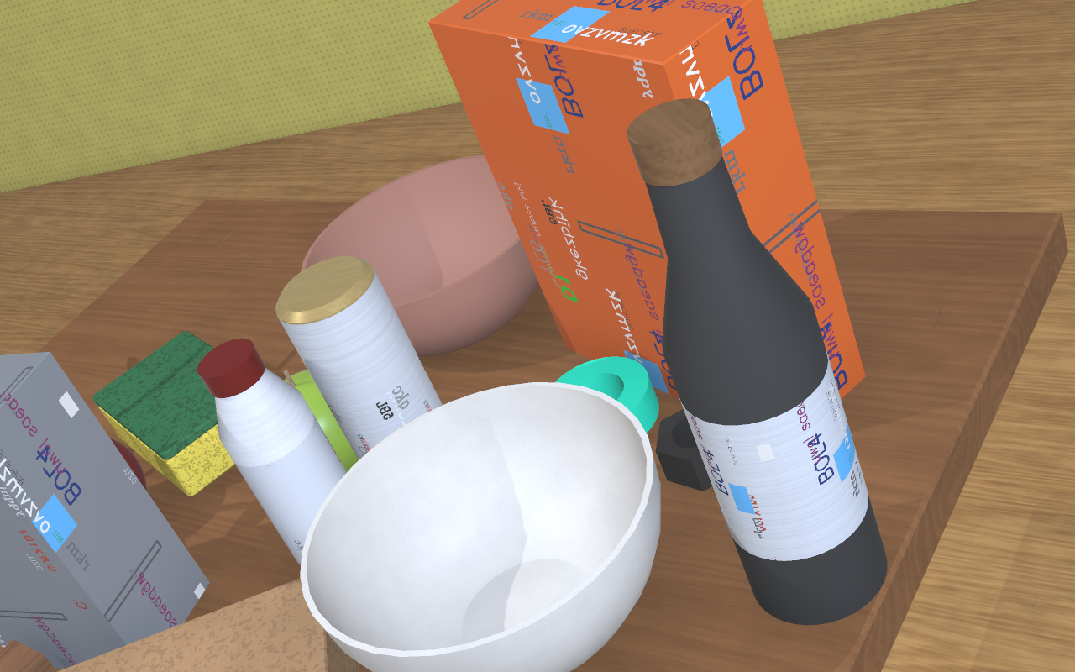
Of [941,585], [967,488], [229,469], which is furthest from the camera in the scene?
[967,488]

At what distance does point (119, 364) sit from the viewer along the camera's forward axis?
984mm

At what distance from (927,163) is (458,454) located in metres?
1.981

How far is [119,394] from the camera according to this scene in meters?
0.872

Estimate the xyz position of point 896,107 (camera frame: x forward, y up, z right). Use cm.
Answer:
(267.0, 44.1, 69.5)

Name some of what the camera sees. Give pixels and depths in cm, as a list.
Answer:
- bottle (756, 384): 50.8 cm
- sponge (169, 414): 83.1 cm

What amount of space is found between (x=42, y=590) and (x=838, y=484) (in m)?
0.395

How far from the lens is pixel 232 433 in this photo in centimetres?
67.6

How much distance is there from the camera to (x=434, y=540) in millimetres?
675

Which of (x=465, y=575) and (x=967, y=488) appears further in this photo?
(x=967, y=488)

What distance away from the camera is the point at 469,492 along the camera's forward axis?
2.240 ft

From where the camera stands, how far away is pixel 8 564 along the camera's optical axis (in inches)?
26.64

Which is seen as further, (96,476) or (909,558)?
(96,476)

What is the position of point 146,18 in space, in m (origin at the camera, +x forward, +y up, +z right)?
(3.507, 0.808, -0.994)

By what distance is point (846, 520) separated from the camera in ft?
1.822

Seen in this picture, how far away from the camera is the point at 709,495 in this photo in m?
0.667

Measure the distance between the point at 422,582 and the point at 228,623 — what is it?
3.69 inches

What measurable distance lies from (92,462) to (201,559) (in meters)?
0.114
